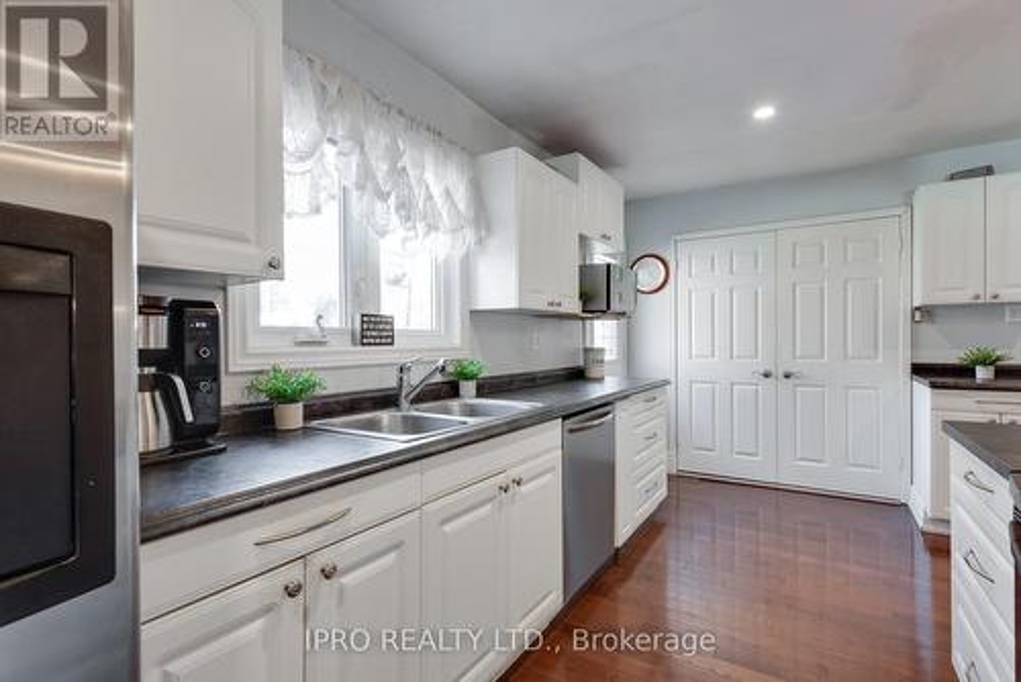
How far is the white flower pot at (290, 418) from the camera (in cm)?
159.1
